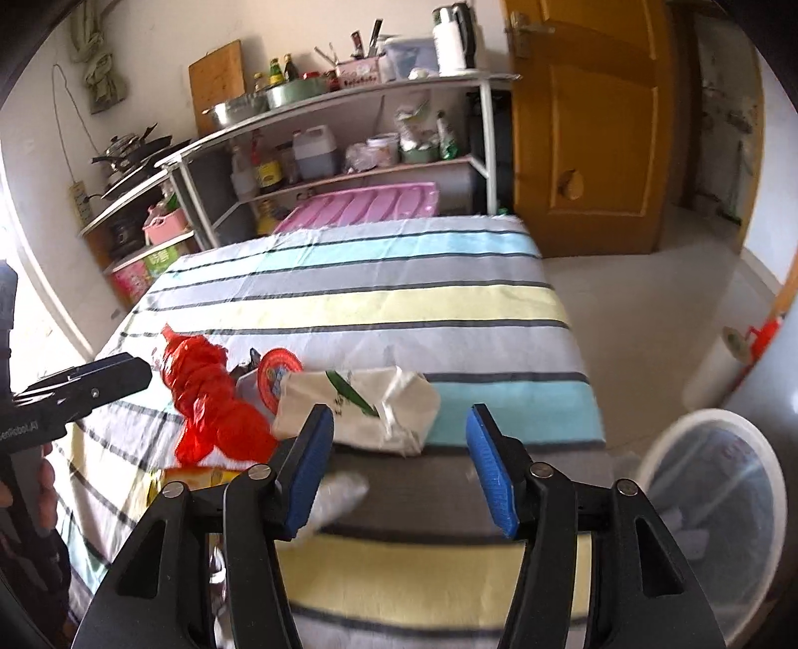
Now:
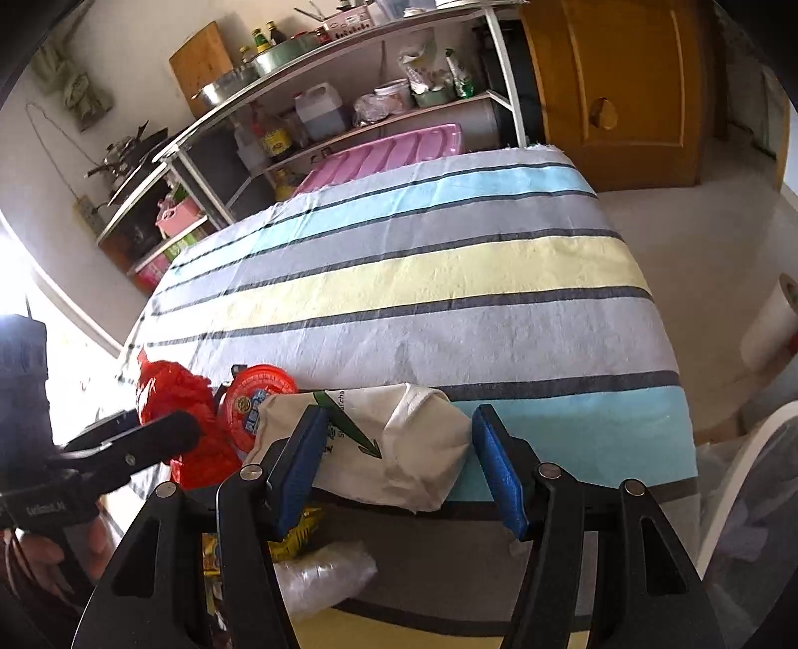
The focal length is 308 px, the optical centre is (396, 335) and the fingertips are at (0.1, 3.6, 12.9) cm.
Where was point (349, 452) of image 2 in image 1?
[354, 414]
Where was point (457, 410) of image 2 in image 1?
[431, 388]
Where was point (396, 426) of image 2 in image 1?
[392, 396]
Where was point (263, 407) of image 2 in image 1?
[284, 381]
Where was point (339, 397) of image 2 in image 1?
[347, 374]
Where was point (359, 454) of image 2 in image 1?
[362, 415]
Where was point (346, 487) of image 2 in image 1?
[349, 438]
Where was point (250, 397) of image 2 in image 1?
[275, 369]
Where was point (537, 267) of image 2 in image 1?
[487, 304]
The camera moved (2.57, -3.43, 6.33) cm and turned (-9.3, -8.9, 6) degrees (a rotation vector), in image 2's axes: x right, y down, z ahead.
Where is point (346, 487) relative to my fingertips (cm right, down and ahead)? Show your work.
In image 1: (349, 438)
Lens distortion: too large to triangulate
Depth ≈ 11.0 cm
Right of the camera ≈ -2.0 cm
Down from the camera ≈ 6.0 cm
From the fingertips = (right, down, depth) - fingertips = (-2.0, 6.0, 11.0) - (0.1, 3.6, 12.9) = (-2.1, 2.4, -1.9) cm
Between the fingers? maybe
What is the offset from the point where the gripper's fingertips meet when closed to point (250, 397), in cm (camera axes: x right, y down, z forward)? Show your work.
In image 1: (275, 369)
Lens distortion: too large to triangulate
Depth ≈ 13.7 cm
Right of the camera ≈ -7.2 cm
Down from the camera ≈ 3.0 cm
From the fingertips = (right, down, depth) - fingertips = (-7.2, 3.0, 13.7) - (0.1, 3.6, 12.9) = (-7.3, -0.6, 0.8) cm
Between the fingers? no
